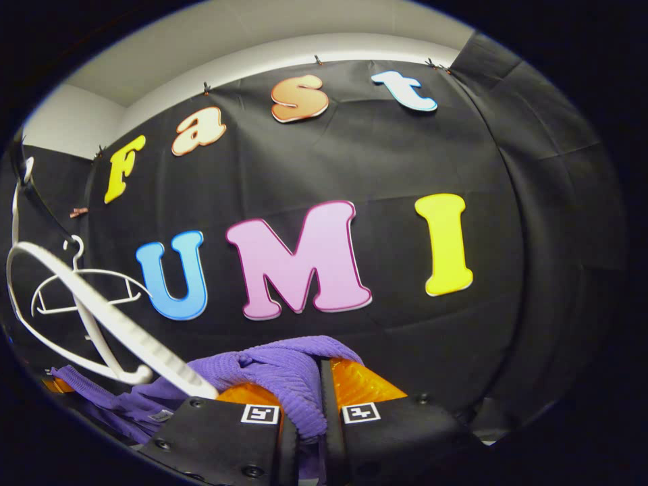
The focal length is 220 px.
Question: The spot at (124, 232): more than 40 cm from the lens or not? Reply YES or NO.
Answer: YES

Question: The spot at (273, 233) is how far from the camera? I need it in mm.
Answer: ~506 mm

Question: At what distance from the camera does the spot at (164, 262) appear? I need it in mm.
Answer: ~529 mm

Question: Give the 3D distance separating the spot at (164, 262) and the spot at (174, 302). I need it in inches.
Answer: ~5.8 in

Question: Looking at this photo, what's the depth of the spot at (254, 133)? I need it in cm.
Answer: ~55.6 cm

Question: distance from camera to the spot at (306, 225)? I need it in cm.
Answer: ~49.5 cm

